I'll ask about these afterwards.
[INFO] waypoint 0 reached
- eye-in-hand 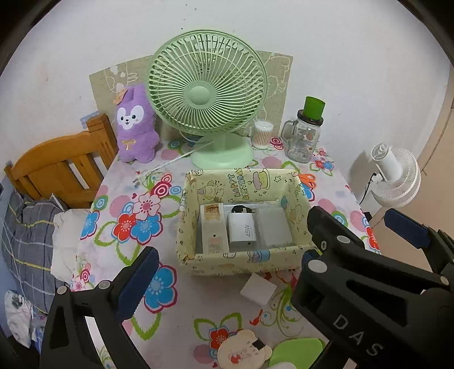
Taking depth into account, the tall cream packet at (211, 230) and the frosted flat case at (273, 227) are 0.108 m apart.
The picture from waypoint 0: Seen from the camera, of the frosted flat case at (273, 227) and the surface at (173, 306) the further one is the frosted flat case at (273, 227).
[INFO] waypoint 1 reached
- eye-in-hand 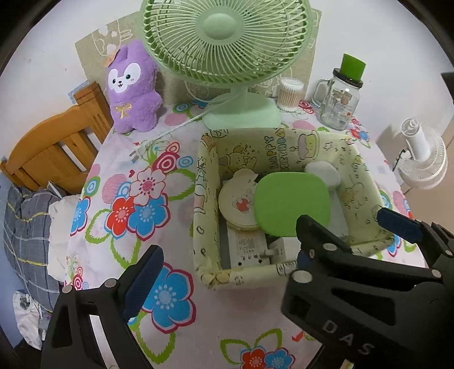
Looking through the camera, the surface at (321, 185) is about 0.186 m away.
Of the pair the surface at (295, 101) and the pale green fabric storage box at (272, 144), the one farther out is the surface at (295, 101).
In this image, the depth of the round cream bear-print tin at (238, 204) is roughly 0.204 m.
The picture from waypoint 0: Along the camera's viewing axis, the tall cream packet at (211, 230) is 0.299 m out.
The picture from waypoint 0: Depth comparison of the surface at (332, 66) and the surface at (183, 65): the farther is the surface at (332, 66).
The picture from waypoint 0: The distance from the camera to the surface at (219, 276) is 0.274 m.
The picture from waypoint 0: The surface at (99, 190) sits 0.387 m from the camera.
